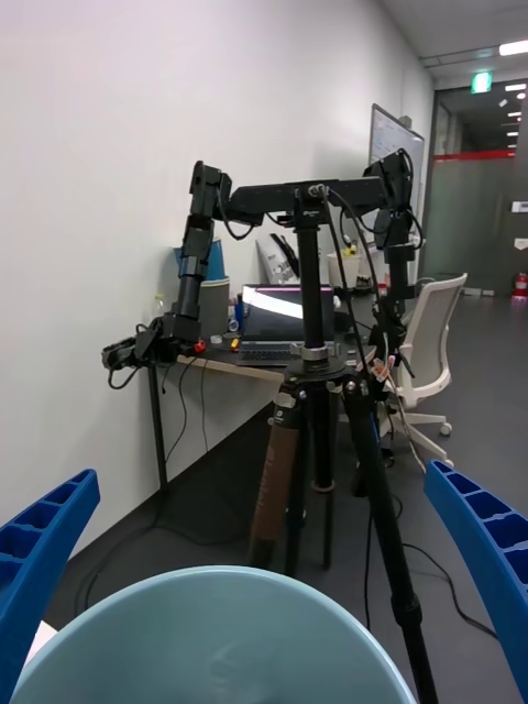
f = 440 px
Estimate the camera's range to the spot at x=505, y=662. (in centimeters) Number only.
123.1
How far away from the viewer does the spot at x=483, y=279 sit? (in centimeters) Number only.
603.3
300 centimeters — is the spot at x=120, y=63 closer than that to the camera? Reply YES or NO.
YES
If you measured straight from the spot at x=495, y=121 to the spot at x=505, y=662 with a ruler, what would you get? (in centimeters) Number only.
640.3
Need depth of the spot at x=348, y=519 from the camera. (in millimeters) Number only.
1814
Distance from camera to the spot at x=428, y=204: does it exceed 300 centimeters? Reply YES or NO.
YES
